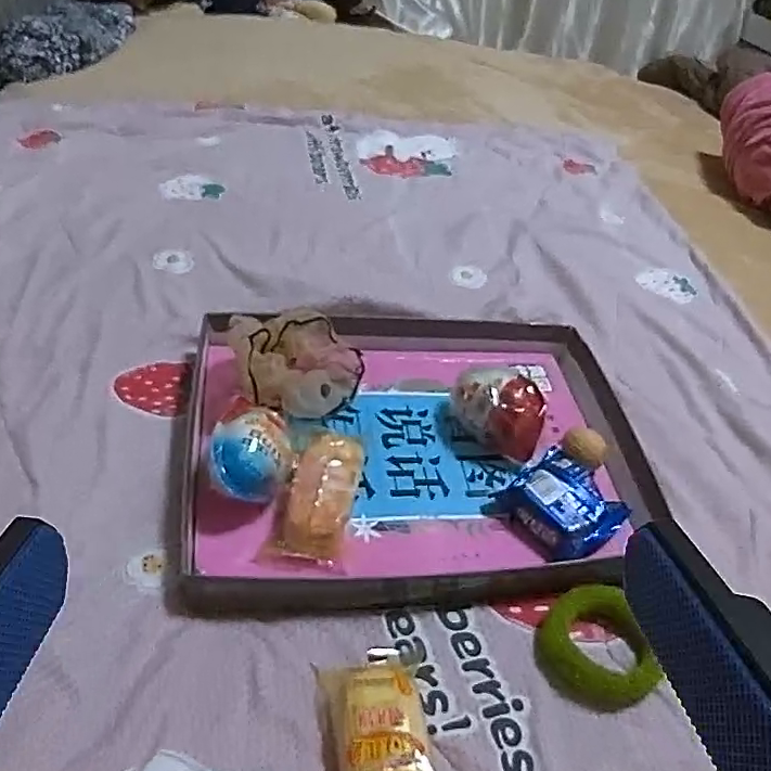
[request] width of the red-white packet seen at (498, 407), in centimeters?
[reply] About 6.8 centimeters
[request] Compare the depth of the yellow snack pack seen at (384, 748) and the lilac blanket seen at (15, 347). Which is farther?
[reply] The lilac blanket
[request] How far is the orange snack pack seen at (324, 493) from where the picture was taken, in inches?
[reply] About 15.1 inches
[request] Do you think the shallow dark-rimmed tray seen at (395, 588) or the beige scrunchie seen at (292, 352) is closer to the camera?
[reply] The shallow dark-rimmed tray
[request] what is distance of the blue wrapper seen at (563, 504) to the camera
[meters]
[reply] About 0.394 meters
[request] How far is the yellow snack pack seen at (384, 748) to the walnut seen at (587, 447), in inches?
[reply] About 9.9 inches
